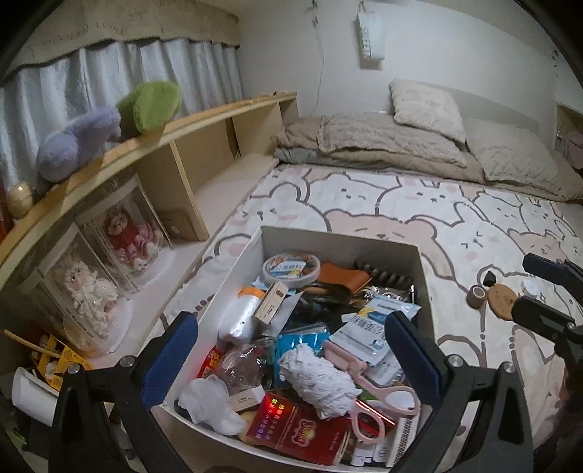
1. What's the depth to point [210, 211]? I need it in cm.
62.2 centimetres
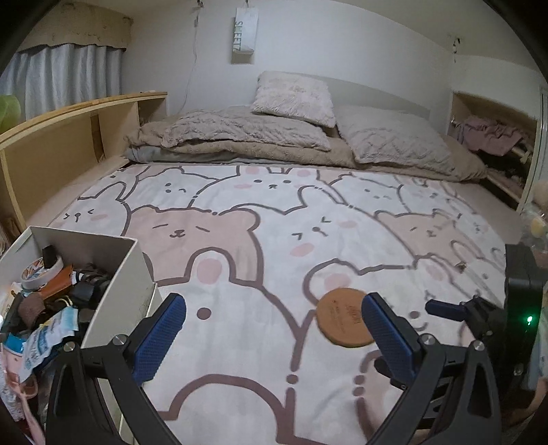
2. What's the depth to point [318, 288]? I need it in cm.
30.1 centimetres
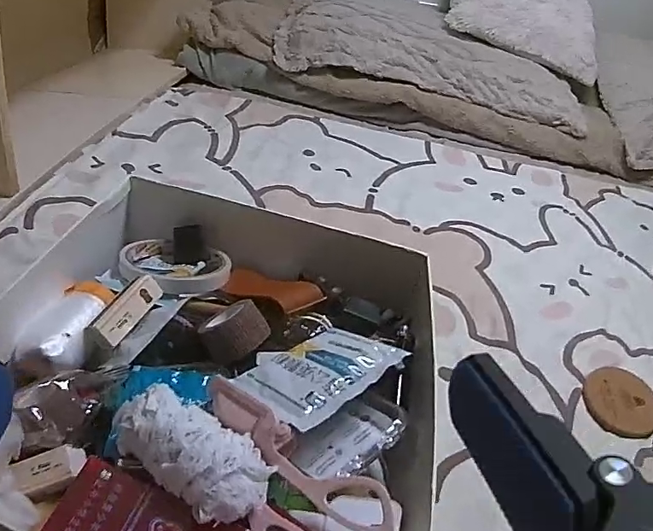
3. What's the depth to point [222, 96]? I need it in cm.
90.7 centimetres
